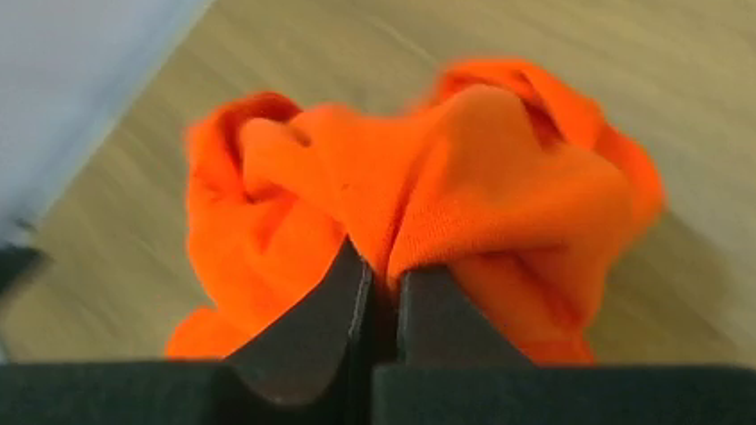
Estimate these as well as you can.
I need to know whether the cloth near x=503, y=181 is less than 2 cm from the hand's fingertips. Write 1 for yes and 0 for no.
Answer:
0
